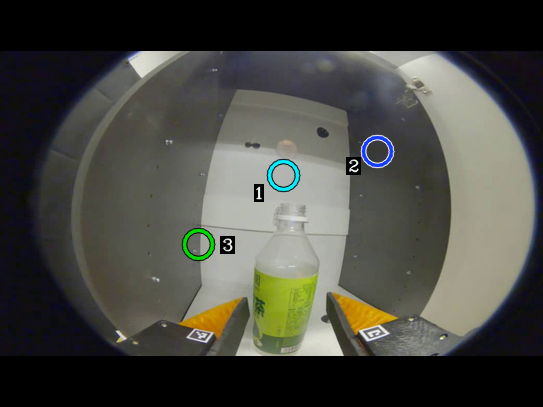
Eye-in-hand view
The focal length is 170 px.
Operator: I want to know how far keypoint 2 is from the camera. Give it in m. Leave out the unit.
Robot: 0.309
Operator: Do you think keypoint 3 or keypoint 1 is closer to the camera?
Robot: keypoint 3
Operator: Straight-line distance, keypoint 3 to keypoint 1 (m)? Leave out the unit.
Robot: 0.267
